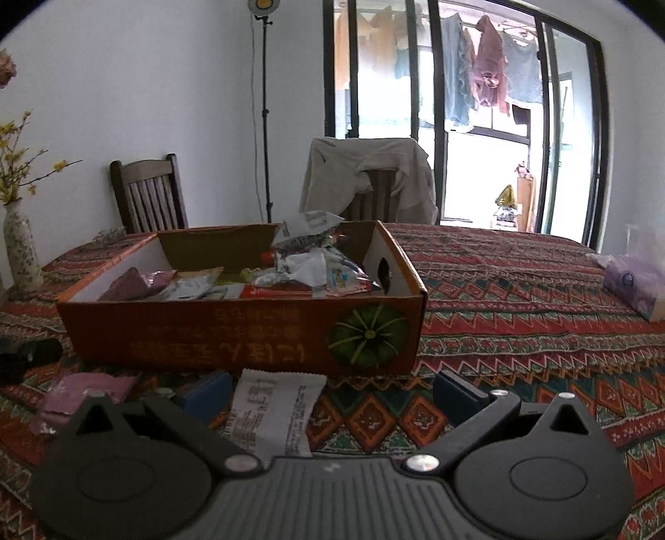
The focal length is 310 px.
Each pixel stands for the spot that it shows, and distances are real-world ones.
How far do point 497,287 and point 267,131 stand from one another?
5.859ft

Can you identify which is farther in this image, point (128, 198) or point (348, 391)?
point (128, 198)

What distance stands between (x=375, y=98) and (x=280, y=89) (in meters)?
0.636

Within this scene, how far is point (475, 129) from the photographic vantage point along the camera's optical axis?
2.924m

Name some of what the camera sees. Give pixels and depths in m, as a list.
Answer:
- snack box [249, 332]: 0.211 m

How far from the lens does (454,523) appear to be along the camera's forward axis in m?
0.038

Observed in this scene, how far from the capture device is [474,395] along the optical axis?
95 millimetres

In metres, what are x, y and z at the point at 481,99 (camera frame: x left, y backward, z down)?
(-1.518, -2.399, -2.057)

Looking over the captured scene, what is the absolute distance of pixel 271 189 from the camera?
1838 millimetres

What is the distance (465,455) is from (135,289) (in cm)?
30.2

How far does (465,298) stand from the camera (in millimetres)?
350

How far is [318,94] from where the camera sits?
1643 mm

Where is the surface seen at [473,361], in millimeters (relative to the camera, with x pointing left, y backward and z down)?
(-121, -245, 53)

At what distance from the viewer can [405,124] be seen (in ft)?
5.958

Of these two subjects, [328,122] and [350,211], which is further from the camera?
[328,122]

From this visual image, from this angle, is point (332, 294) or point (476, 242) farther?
point (476, 242)

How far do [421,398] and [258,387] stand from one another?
0.382ft

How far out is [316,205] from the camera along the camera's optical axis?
3.914 feet
